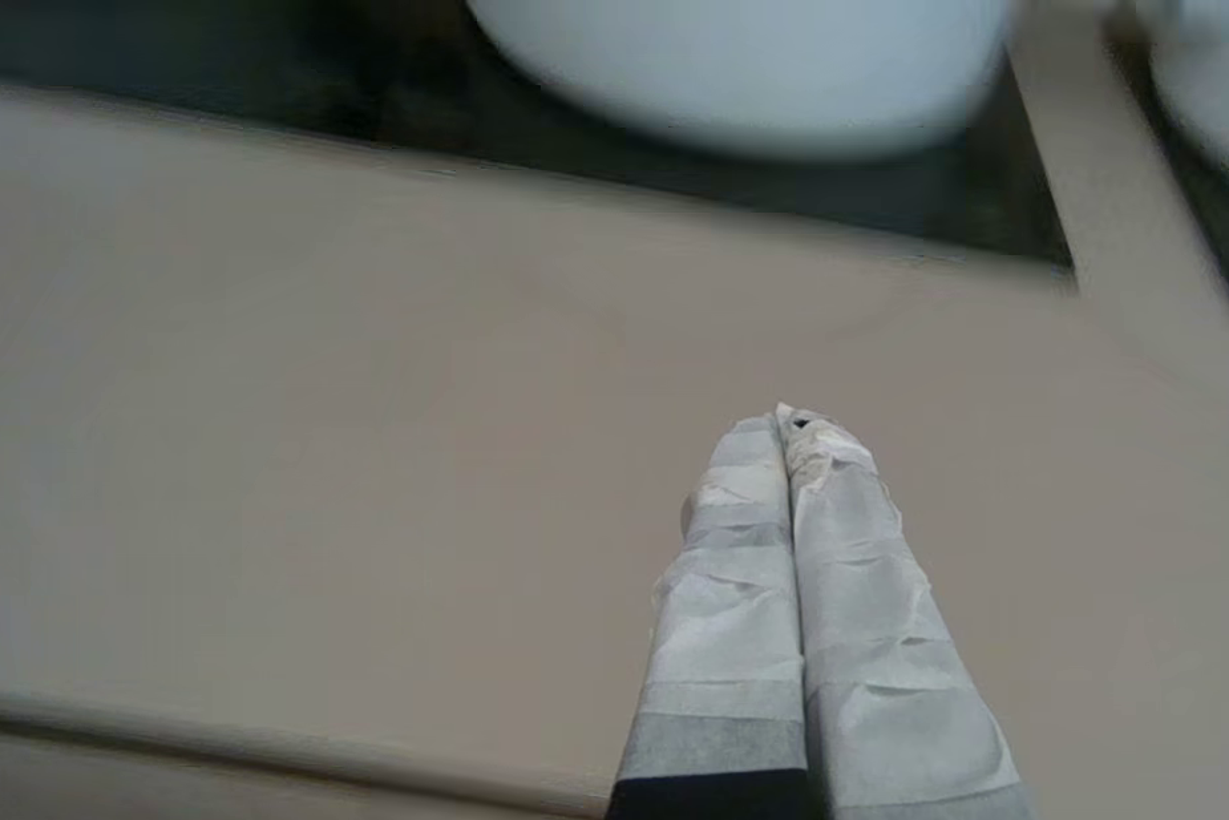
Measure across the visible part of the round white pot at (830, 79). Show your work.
True size ≈ 22.9 cm
Edge pixels: (537, 79), (990, 79)
Apparent size = 990 - 537 = 453 px
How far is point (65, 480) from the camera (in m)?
0.23
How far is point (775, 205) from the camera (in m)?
0.36
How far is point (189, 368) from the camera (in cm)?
26.2
